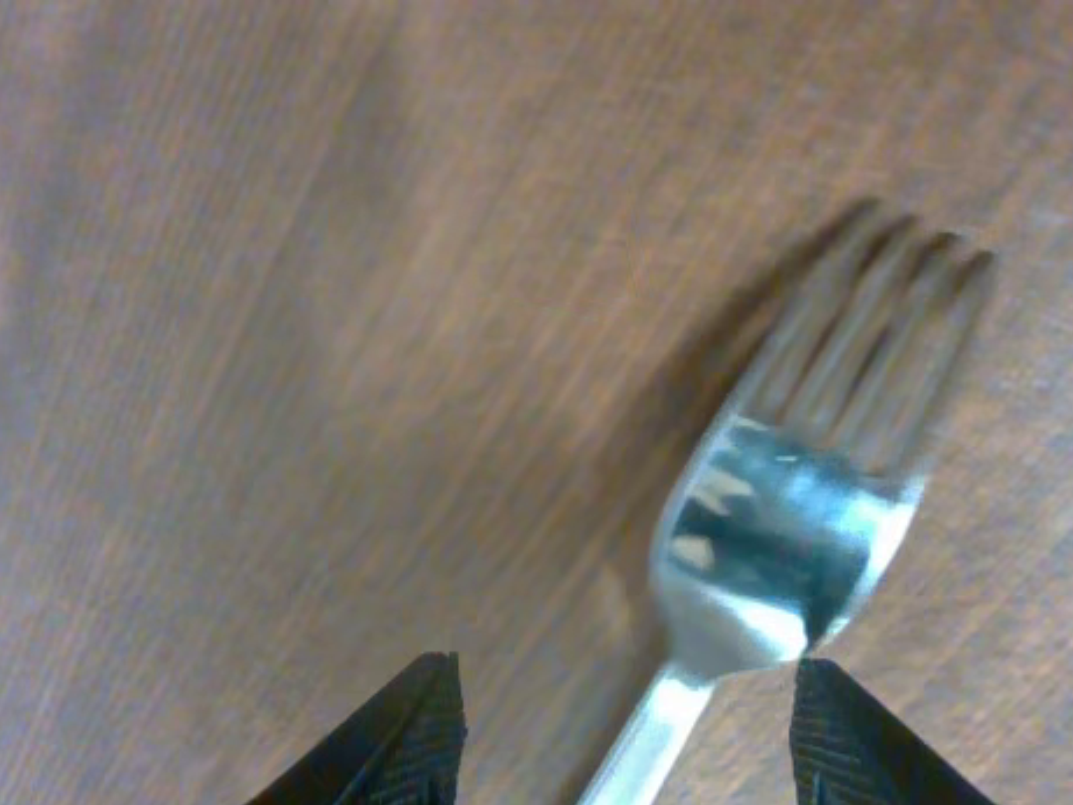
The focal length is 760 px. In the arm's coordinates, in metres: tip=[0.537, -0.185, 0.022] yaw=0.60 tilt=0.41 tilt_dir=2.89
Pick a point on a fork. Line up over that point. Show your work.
Fork: pixel (790, 510)
Going straight down, the gripper lands at: (661, 621)
Gap right in the picture ≈ 0.019 m
Gap up in the picture ≈ 0.020 m
Picture right, in the arm's axes = (cos(yaw), sin(yaw)) = (cos(0.60), sin(0.60)) = (0.825, 0.565)
Picture up, in the arm's axes = (-sin(yaw), cos(yaw)) = (-0.565, 0.825)
Move = gap right × picture right + gap up × picture up = 0.019 × (0.825, 0.565) + 0.020 × (-0.565, 0.825) = (0.004, 0.027) m
Target = tip + move = (0.537, -0.185) + (0.004, 0.027) = (0.541, -0.158) m
Length of the move = √(0.004² + 0.027²) = 0.027 m
Lined up before moving (within 0.02 m)? 0.027 ≥ 0.02, so no
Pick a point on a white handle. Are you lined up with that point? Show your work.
White handle: pixel (622, 803)
Going straight down, the gripper lands at: (661, 621)
Gap right in the picture ≈ -0.008 m
Gap up in the picture ≈ -0.035 m
Picture right, in the arm's axes = (cos(yaw), sin(yaw)) = (cos(0.60), sin(0.60)) = (0.825, 0.565)
Picture up, in the arm's axes = (-sin(yaw), cos(yaw)) = (-0.565, 0.825)
Move = gap right × picture right + gap up × picture up = -0.008 × (0.825, 0.565) + (-0.035) × (-0.565, 0.825) = (0.013, -0.033) m
Target = tip + move = (0.537, -0.185) + (0.013, -0.033) = (0.550, -0.218) m
Length of the move = √(0.013² + (-0.033)²) = 0.035 m
Lined up (within 0.02 m)? 0.035 ≥ 0.02, so no
